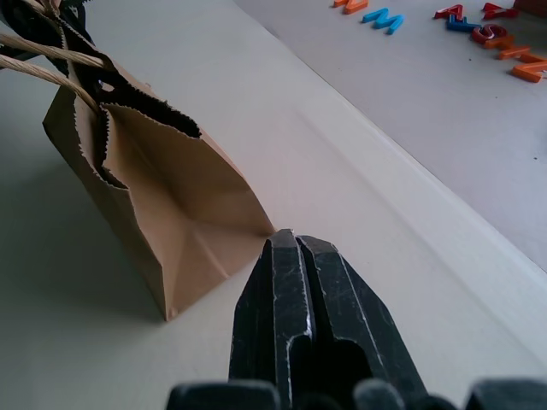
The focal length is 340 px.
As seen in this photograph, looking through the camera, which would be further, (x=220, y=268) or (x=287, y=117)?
(x=287, y=117)

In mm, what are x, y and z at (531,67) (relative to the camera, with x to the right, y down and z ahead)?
(259, -138, 328)

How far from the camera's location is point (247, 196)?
206 millimetres

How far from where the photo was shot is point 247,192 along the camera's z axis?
0.203m

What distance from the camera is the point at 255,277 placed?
7.4cm

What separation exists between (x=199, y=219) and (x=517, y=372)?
0.211m

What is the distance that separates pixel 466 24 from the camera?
37.3 centimetres

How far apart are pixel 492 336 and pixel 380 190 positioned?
12.3cm

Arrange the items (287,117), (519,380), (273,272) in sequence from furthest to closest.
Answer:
(287,117) → (273,272) → (519,380)

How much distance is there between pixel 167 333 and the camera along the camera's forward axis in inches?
8.53

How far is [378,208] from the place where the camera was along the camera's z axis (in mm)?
261

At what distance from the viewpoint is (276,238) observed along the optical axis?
3.24 inches

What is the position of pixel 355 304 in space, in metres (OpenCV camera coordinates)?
(0.017, 0.019, 0.065)

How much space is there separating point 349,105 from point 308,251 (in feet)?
0.922

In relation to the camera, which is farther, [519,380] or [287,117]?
[287,117]

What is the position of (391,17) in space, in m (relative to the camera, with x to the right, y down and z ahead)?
(0.145, -0.225, 0.396)

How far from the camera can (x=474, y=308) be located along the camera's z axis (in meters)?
0.213

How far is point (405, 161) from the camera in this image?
0.935 feet

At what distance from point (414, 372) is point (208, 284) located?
0.588ft

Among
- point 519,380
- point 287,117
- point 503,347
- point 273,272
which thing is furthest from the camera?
point 287,117

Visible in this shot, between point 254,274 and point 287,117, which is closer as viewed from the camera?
point 254,274

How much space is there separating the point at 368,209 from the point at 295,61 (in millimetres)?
204

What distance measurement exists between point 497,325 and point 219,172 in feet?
0.638
